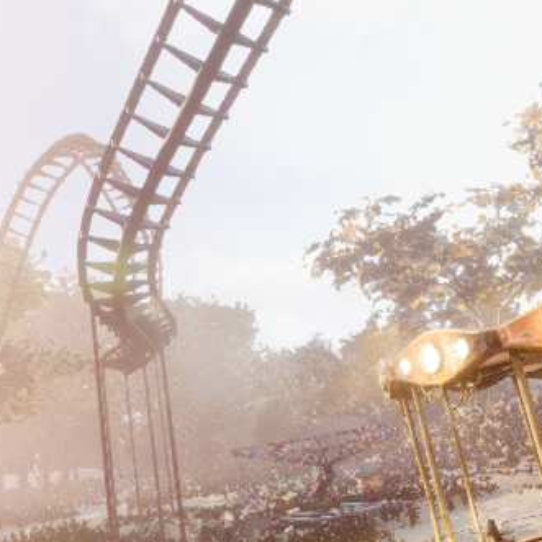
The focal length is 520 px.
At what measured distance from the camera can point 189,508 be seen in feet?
115

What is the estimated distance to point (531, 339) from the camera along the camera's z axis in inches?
219

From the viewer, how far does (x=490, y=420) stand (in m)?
49.2

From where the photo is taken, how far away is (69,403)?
71.1m

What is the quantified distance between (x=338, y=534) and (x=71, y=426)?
63231mm

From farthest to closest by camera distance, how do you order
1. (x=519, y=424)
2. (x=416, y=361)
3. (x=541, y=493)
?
(x=519, y=424) → (x=541, y=493) → (x=416, y=361)

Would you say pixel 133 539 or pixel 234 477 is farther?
pixel 234 477

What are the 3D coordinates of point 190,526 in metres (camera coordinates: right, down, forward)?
(-4.54, 14.43, 28.20)

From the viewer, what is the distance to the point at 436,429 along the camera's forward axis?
59.0 metres

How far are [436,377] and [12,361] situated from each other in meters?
29.4

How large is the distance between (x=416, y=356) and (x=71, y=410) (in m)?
77.2

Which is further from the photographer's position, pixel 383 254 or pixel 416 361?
pixel 383 254

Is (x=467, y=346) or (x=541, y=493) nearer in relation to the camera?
(x=467, y=346)

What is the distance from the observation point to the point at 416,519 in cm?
2299

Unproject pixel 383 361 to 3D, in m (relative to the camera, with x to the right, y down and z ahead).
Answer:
(1.76, 1.46, 8.26)

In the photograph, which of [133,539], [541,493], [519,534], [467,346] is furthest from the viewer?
[133,539]

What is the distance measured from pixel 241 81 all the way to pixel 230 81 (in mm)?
664

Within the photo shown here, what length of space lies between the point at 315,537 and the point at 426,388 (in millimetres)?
12331

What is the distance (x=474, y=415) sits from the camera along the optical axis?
54.6m

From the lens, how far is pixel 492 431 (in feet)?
158

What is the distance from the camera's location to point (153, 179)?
13.1 meters

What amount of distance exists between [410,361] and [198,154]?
906cm

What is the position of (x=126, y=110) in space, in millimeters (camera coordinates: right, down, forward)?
(-3451, -3740, 12638)
